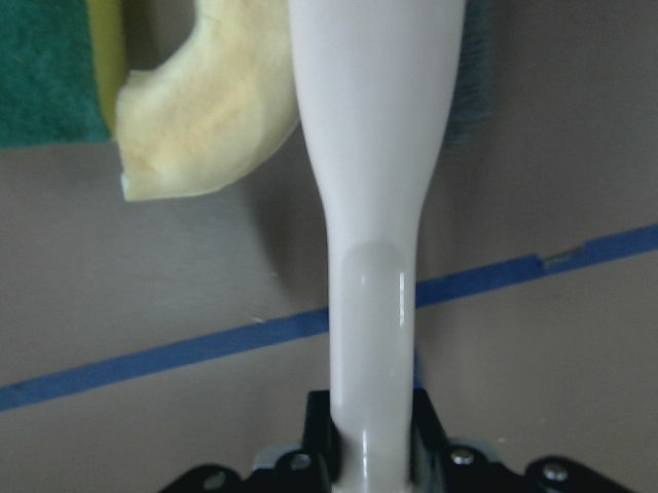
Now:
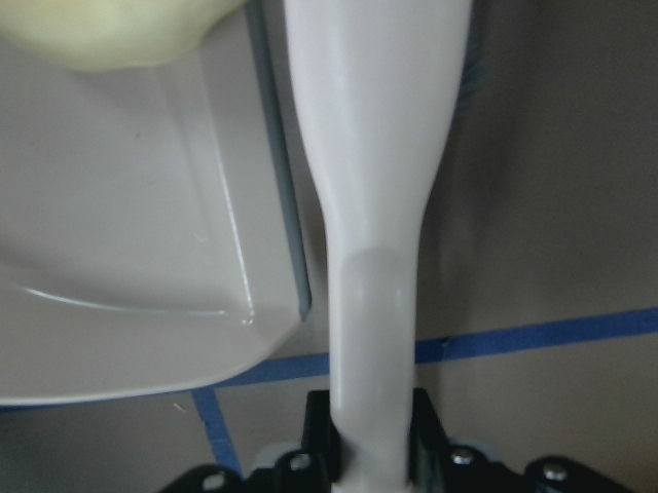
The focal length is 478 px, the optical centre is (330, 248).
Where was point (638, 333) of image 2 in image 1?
[204, 361]
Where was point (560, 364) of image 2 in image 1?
[144, 395]
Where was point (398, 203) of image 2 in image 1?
moved
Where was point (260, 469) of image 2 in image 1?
on the gripper
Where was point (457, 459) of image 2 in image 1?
on the gripper
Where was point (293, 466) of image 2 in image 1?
on the gripper
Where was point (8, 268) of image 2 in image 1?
out of view
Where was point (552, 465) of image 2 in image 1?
on the gripper
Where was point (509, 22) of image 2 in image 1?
out of view
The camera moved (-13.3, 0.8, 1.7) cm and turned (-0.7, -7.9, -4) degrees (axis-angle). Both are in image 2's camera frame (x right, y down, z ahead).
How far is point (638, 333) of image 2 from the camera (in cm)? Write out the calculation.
Match in image 1: (204, 361)
Lens distortion: small
With the camera's turn undone = (204, 361) rotated by (0.7, 7.9, 4) degrees = (266, 345)
Disparity in x = 266 - 638 = -372 px
Pixels from centre = 266 - 330 = -64 px
Depth = (focal length * move right - pixels from centre * move ahead) / disparity = (478 * (-13.3) - (-64) * 1.7) / (-372) = (-6357.4 - (-108.8)) / (-372) = -6248.6 / (-372) = 16.8 cm
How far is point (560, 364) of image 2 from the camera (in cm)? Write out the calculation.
Match in image 1: (144, 395)
Lens distortion: small
With the camera's turn undone = (144, 395) rotated by (0.7, 7.9, 4) degrees = (208, 372)
Disparity in x = 208 - 560 = -352 px
Pixels from centre = 208 - 330 = -122 px
Depth = (focal length * move right - pixels from centre * move ahead) / disparity = (478 * (-13.3) - (-122) * 1.7) / (-352) = (-6357.4 - (-207.4)) / (-352) = -6150 / (-352) = 17.5 cm
